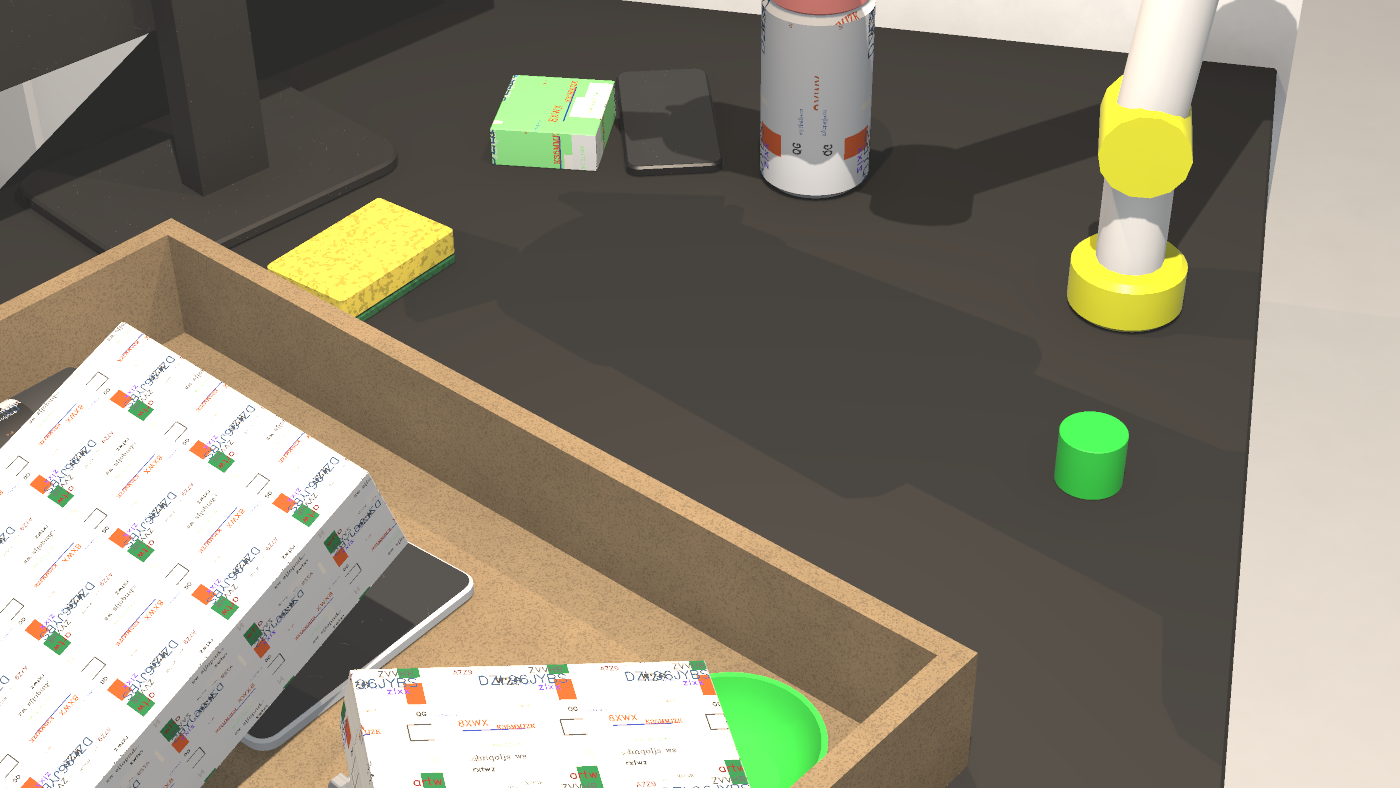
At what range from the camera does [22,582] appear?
103.5 centimetres

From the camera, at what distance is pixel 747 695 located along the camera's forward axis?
42.97 inches

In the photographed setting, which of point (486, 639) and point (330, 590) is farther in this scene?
point (486, 639)

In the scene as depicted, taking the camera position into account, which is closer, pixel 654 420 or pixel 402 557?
pixel 402 557

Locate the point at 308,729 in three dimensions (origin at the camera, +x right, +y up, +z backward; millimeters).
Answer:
(-195, -167, -1105)

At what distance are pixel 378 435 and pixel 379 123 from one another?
388 mm

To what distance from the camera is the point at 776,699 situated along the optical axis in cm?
108.6

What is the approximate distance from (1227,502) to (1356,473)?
111.7 centimetres

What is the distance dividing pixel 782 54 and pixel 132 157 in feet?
1.520

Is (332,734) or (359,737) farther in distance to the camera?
(332,734)

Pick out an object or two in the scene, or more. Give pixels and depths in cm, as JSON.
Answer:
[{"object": "monitor", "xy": [214, 125], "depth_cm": 148.4}, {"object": "box", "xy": [553, 123], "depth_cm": 154.1}]

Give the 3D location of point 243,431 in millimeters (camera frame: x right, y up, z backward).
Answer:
(-218, -18, -1060)

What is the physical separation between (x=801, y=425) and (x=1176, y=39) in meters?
0.311

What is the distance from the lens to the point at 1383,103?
2.927m

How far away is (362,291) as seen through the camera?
1.386 metres

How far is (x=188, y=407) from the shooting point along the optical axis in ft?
3.522

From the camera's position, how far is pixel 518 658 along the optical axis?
1.145 metres

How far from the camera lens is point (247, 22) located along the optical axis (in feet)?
4.815
